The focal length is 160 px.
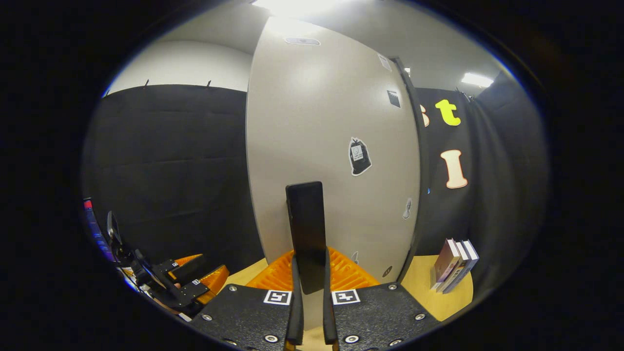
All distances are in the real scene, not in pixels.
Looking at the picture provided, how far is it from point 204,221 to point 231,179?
325 mm

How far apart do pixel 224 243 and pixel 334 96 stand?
1.001 meters

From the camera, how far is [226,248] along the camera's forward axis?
765 millimetres

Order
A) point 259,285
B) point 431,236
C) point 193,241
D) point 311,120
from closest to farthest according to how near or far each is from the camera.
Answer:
point 259,285
point 311,120
point 193,241
point 431,236

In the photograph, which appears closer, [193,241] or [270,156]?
[270,156]

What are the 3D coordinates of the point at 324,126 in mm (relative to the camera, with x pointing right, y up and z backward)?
(12, 60, -148)

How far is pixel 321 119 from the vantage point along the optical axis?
0.146 metres

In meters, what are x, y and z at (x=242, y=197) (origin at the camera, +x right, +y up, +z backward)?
(-0.427, -0.129, -0.860)

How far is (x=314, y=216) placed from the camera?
0.399 ft

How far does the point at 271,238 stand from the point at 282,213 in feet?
0.094

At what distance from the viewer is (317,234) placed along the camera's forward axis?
0.123 metres

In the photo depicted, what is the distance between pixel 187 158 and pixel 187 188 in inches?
7.21

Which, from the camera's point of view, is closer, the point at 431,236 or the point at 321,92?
the point at 321,92

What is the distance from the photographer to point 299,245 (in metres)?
0.117

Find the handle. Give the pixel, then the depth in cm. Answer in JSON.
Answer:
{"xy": [306, 234], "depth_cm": 11.8}

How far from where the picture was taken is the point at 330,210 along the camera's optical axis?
15.4 cm

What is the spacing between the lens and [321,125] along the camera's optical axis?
0.146 m

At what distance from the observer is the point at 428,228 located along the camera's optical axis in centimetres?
77.8

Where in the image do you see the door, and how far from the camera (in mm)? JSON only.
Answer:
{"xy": [332, 146], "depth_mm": 153}
